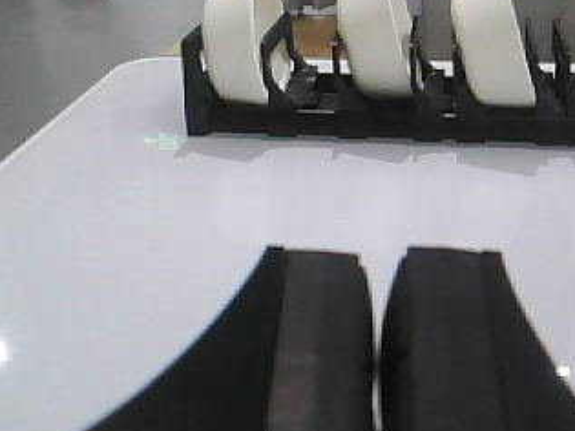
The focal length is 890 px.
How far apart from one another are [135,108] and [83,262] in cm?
27.4

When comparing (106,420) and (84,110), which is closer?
(106,420)

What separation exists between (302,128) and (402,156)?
0.088 meters

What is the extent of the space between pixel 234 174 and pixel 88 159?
118mm

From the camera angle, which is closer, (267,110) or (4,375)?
(4,375)

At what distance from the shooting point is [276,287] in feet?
0.383

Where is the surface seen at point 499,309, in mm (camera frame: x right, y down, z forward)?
(26, 12, 110)

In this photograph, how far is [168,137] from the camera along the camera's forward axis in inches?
29.08

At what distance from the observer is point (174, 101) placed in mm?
816

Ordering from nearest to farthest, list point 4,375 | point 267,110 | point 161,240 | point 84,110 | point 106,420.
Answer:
point 106,420
point 4,375
point 161,240
point 267,110
point 84,110

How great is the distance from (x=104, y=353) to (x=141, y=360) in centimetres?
2.0

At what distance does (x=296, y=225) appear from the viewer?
0.588 metres

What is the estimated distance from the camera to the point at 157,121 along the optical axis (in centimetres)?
77.4

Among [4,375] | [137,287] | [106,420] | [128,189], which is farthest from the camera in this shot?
[128,189]

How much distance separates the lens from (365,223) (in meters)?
0.586

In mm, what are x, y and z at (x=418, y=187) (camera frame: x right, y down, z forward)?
(93, -20, 633)

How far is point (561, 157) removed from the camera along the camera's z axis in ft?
2.192

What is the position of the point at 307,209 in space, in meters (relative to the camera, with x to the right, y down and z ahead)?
(0.014, -0.004, 0.609)

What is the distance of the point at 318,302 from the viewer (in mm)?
111

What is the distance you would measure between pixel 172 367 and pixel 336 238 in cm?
47.3

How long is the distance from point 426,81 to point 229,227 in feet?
0.827

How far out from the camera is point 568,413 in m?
0.091

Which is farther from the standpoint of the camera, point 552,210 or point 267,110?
point 267,110
